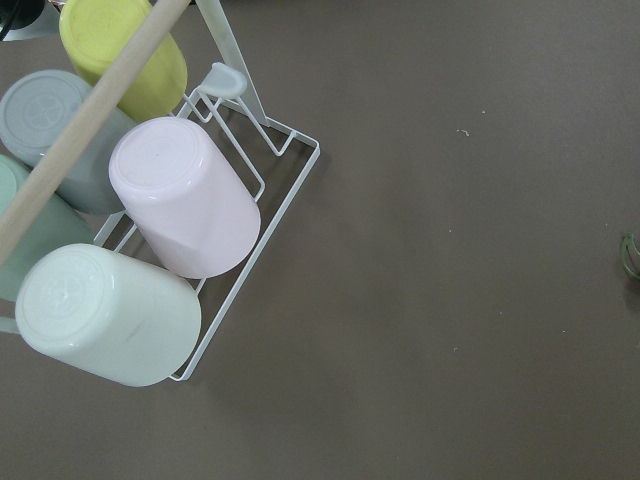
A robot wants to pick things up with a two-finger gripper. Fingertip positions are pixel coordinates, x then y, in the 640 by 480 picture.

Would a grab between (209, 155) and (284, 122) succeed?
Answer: No

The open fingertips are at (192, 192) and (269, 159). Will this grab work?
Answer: No

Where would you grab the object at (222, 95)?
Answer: [[195, 124], [269, 91]]

